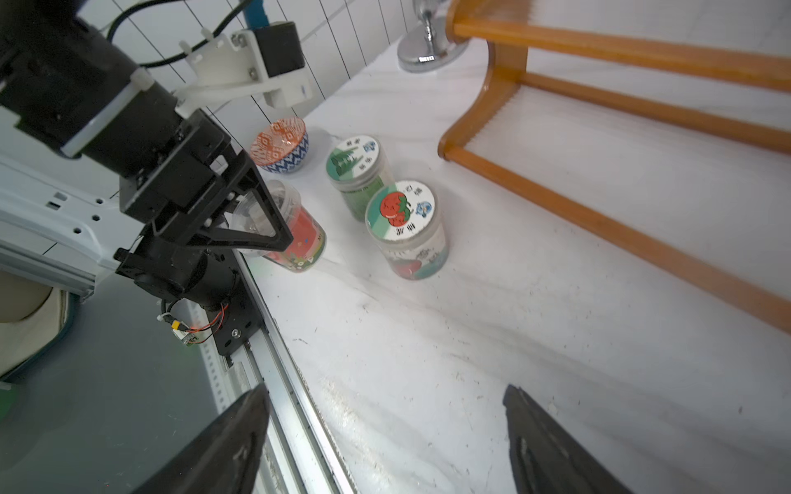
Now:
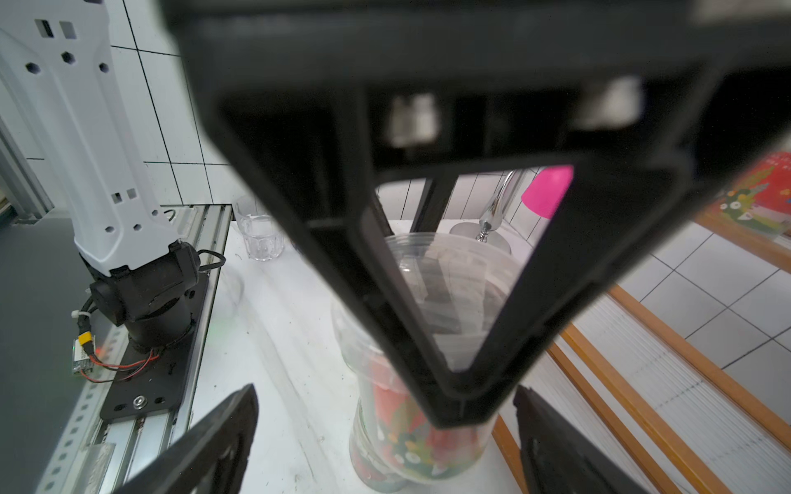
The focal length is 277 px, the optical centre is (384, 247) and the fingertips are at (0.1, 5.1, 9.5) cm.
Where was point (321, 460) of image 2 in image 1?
[376, 288]
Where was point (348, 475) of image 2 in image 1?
[398, 283]
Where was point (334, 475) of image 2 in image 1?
[390, 289]
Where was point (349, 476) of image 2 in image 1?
[400, 282]
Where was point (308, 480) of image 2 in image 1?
[373, 303]
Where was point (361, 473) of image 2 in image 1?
[405, 274]
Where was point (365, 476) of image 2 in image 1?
[408, 273]
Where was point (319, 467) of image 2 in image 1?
[377, 292]
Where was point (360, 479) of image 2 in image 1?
[407, 279]
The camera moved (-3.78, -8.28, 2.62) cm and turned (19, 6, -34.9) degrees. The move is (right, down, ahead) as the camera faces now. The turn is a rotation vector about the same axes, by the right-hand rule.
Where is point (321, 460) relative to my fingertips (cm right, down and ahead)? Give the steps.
In image 1: (376, 288)
Lens distortion: small, but non-square pixels can throw off triangulation
Depth ≈ 29.8 cm
Right of the camera ≈ -6.8 cm
Down from the camera ≈ 21.4 cm
Offset = (right, down, depth) - fingertips = (-6.8, 21.4, 29.8) - (0.1, 5.1, 9.5) = (-6.9, 16.3, 20.3) cm
Would the fingertips close on that exact spot? no
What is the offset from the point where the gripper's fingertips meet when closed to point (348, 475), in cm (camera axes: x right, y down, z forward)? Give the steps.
In image 1: (398, 283)
Lens distortion: small, but non-square pixels can throw off triangulation
Depth ≈ 29.3 cm
Right of the camera ≈ -3.8 cm
Down from the camera ≈ 22.6 cm
Offset = (right, down, depth) - fingertips = (-3.8, 22.6, 29.3) - (0.1, 5.1, 9.5) = (-3.9, 17.5, 19.8) cm
Would the fingertips close on that exact spot? no
